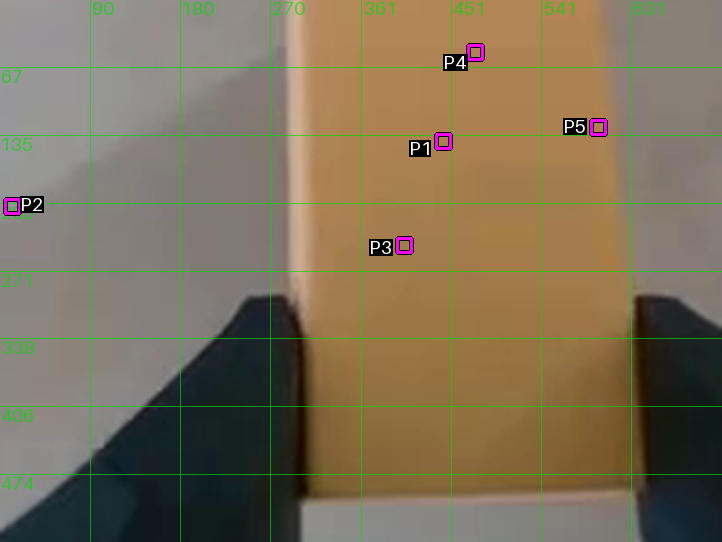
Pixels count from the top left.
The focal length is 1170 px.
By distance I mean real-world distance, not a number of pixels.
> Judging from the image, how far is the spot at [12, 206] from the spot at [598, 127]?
approximately 0.114 meters
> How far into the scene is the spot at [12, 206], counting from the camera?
approximately 0.187 meters
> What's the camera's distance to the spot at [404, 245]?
approximately 0.100 meters
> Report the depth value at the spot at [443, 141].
approximately 0.103 meters
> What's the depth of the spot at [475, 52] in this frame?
approximately 0.106 meters
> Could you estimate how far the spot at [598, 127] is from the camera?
approximately 0.104 meters
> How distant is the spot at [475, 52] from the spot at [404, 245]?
approximately 0.020 meters
